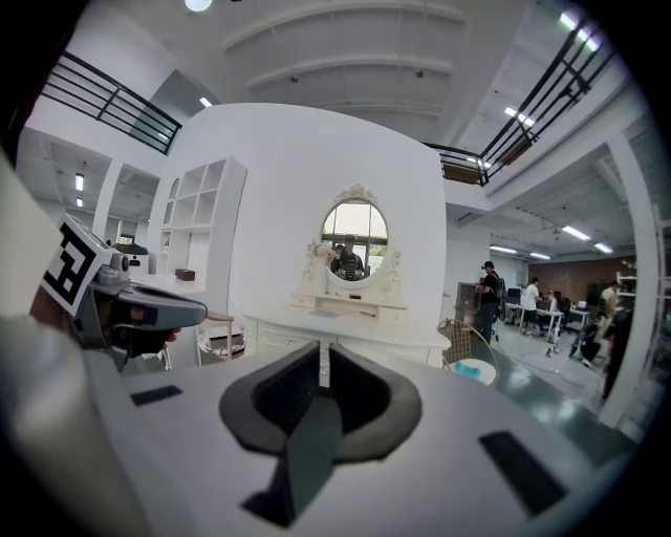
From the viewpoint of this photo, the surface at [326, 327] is 666 millimetres away.
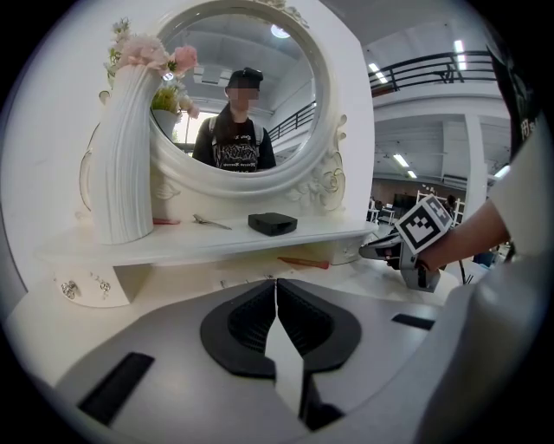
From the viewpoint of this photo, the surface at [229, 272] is 225 millimetres away.
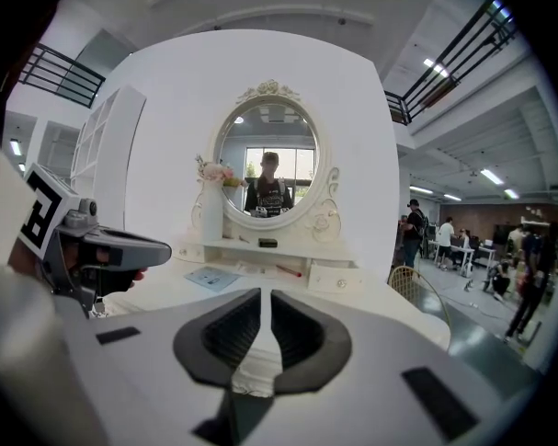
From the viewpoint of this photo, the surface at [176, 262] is 449 millimetres away.
